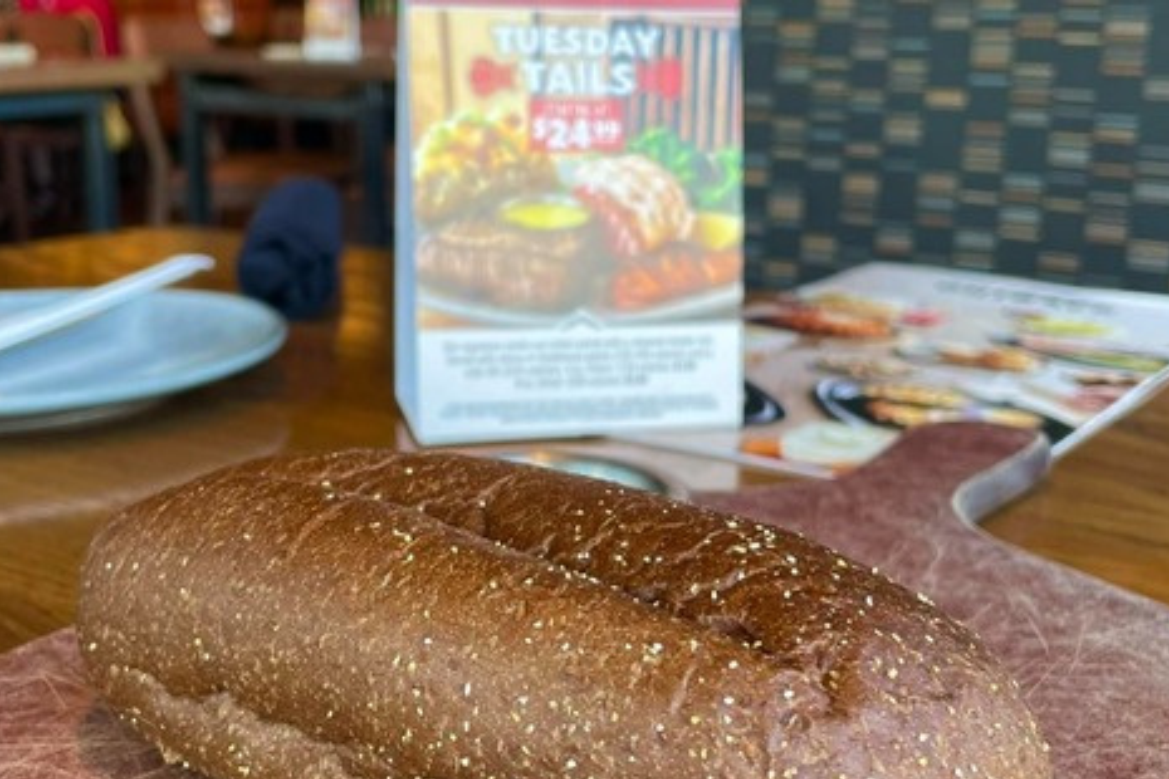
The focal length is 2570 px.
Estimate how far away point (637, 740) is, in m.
0.670
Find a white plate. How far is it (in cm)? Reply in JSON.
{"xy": [79, 360], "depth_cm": 100.1}
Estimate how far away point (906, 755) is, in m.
0.669
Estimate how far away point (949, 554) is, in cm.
88.7
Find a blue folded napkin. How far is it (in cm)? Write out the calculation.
Pixel: (295, 250)
Opposite edges: (282, 312), (307, 179)
Apparent span = √((307 − 282)² + (312 − 179)²) = 135 px
Real span ≈ 6.1 cm
Distance from the camera = focal length × real span / apparent span = 2570 × 6.1 / 135 = 116.1 cm
